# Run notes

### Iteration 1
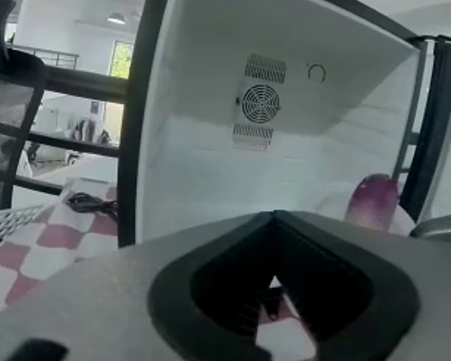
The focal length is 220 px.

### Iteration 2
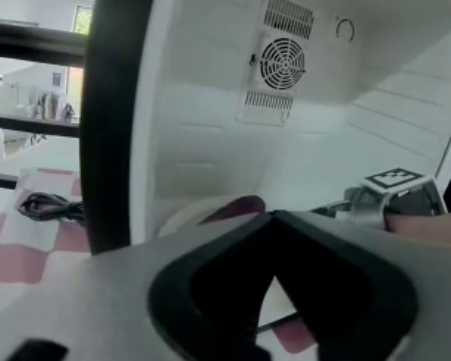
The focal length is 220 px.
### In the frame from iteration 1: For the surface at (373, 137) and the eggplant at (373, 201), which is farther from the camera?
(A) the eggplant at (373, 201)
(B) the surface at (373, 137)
B

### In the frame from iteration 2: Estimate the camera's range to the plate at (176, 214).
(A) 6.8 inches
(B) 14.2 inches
B

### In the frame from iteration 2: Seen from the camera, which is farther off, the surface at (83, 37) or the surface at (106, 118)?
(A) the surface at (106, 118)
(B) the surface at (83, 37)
B

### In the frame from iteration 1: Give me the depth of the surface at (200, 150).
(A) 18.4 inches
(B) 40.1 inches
A

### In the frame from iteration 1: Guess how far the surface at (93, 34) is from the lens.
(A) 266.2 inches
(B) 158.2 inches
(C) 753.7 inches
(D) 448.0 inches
B

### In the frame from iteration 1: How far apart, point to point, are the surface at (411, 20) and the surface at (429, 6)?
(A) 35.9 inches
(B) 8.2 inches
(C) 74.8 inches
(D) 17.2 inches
D

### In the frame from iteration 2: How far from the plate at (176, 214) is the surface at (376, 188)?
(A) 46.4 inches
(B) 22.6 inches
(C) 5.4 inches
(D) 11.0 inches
D

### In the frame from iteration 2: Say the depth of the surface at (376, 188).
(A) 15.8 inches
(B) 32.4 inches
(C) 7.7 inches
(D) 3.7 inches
C

